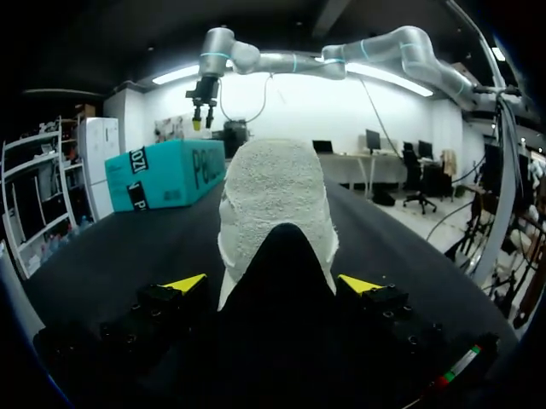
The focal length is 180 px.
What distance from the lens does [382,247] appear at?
19.0 cm

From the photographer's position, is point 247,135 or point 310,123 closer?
point 247,135

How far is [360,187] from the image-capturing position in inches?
132.49

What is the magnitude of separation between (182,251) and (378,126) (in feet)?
12.85

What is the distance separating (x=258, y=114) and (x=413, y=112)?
355.3cm

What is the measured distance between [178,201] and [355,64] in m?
3.53

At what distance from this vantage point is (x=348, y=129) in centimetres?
293.8

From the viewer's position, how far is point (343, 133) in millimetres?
2965

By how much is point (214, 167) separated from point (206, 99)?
0.24 metres

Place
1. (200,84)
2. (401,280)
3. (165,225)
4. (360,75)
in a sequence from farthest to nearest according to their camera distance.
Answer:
1. (360,75)
2. (200,84)
3. (165,225)
4. (401,280)

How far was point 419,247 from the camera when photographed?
0.17 meters

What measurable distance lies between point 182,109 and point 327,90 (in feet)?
8.97

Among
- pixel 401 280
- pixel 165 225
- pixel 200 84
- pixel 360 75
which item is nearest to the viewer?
pixel 401 280

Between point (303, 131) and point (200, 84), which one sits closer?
point (200, 84)

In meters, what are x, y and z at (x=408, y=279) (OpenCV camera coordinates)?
(0.132, 0.069, 0.131)

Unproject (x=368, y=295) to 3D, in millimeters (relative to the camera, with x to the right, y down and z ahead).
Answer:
(44, 40, 68)

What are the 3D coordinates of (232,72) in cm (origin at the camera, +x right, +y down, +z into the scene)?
(-75.1, -249.6, 254.1)

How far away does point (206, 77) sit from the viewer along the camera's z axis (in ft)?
1.46

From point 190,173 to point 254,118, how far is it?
2853mm

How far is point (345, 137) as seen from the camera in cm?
299.0

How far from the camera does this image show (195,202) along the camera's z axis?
16.25 inches

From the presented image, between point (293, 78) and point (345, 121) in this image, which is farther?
point (345, 121)

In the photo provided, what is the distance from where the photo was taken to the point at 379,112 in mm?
2823
